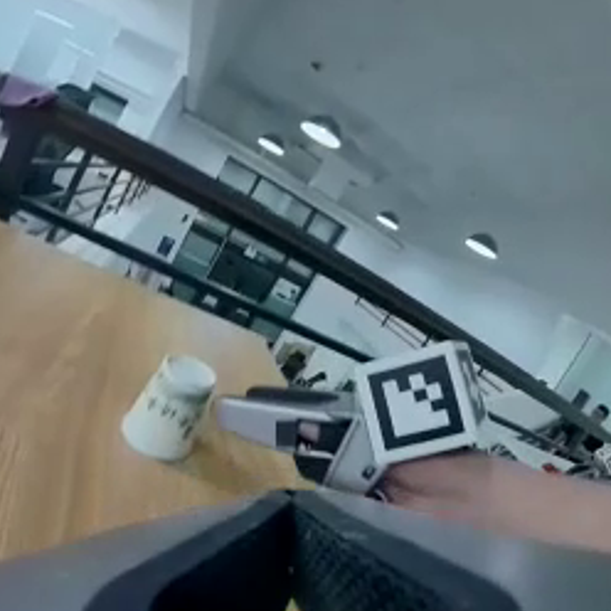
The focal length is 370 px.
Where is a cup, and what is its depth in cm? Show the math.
Pixel: (168, 407)
Edges: (142, 392), (197, 420)
Span in pixels = sqrt((197 - 142)^2 + (420 - 392)^2) = 62 px
True span ≈ 5.9 cm
Distance = focal length * true span / span in pixels = 370 * 5.9 / 62 = 35.2 cm
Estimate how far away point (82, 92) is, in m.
2.020
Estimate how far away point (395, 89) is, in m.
4.163
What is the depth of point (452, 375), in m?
0.242
